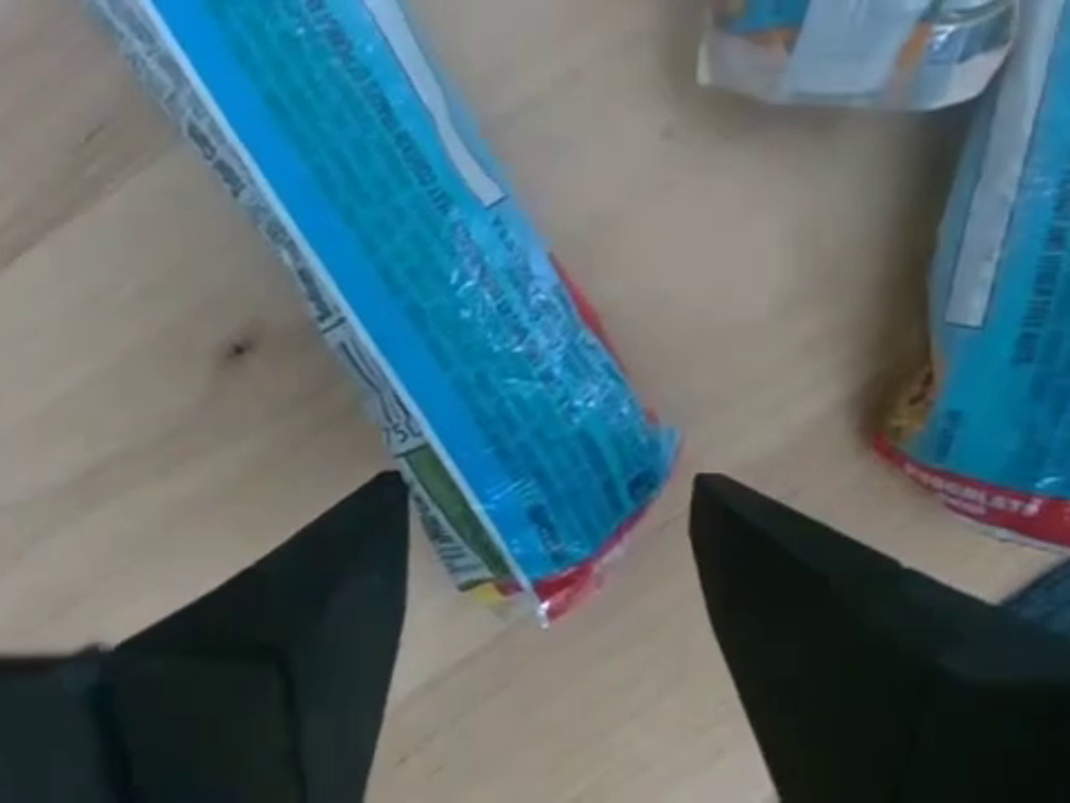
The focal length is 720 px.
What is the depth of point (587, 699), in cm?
12.9
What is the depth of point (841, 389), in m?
0.121
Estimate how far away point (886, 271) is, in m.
0.117
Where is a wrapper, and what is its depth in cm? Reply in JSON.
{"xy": [302, 90], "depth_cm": 8.3}
